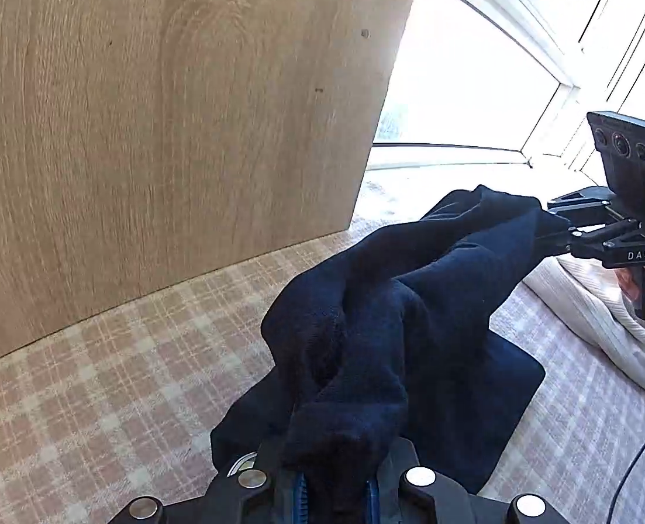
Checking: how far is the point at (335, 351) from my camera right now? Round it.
0.11 meters
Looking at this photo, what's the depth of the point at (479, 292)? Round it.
0.15 meters
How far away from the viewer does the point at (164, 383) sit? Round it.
0.22 meters
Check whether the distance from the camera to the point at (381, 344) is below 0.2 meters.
yep
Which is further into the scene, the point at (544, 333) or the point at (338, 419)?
the point at (544, 333)
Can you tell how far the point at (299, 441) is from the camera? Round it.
0.08 meters
